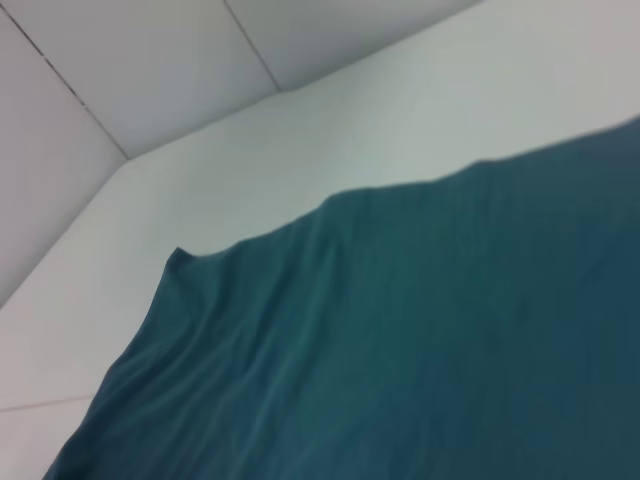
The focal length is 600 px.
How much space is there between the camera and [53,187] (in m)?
1.072

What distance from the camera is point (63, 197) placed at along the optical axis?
1085 millimetres

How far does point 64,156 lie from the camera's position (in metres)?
1.096

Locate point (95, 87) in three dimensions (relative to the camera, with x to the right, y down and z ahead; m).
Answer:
(-0.411, -0.278, 1.092)

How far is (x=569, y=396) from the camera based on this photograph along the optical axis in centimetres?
32.1

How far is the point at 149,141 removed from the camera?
114.3 centimetres

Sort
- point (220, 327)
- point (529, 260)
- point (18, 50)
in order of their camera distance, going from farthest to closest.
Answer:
point (18, 50), point (220, 327), point (529, 260)

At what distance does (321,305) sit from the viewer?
49.8 centimetres

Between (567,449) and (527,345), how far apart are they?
73mm

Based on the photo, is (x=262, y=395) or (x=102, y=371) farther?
(x=102, y=371)

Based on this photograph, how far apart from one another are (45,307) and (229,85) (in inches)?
17.54

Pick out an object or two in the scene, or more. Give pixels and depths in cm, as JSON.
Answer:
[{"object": "blue shirt", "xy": [400, 341], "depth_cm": 41.8}]

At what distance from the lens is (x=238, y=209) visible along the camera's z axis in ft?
2.407

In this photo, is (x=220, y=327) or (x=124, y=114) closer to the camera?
(x=220, y=327)

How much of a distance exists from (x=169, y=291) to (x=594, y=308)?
43.3 centimetres

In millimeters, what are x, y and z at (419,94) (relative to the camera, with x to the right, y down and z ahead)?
(108, -171, 700)

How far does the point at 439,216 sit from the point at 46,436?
1.373 ft

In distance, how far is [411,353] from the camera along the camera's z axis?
40.5 cm
